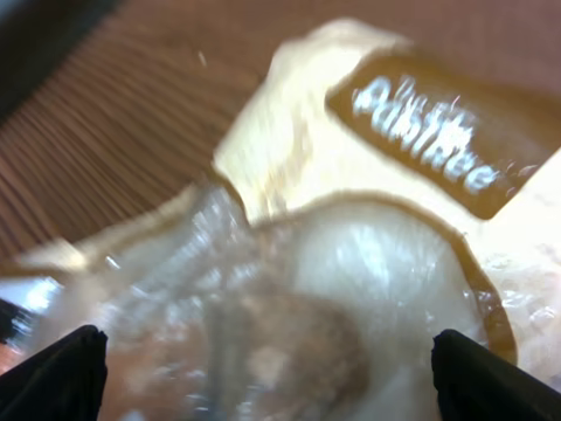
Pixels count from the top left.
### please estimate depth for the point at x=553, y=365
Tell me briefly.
Roughly 0.103m.

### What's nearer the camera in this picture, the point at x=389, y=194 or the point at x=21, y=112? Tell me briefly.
That's the point at x=389, y=194.

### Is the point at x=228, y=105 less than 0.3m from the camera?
Yes

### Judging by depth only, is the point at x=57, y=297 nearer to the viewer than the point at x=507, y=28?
Yes

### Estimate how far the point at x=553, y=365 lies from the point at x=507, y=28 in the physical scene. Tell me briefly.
The distance is about 0.133m.

